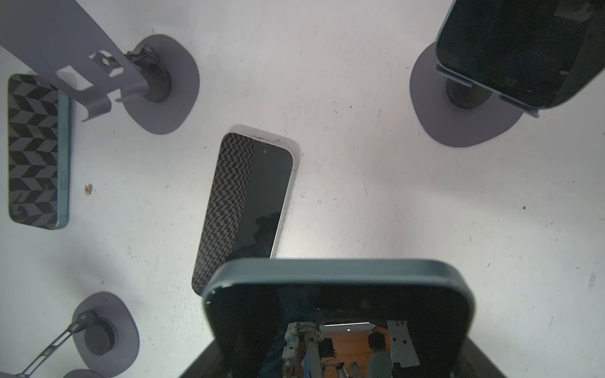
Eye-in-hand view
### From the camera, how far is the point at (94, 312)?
~0.268 m

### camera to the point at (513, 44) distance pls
~0.094 m

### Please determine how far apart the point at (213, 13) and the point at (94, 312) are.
~0.311 m

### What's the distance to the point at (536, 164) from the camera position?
~0.148 m

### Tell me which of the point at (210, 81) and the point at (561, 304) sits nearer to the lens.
The point at (561, 304)

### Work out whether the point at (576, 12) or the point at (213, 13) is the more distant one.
The point at (213, 13)

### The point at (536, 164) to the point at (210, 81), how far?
~0.284 m

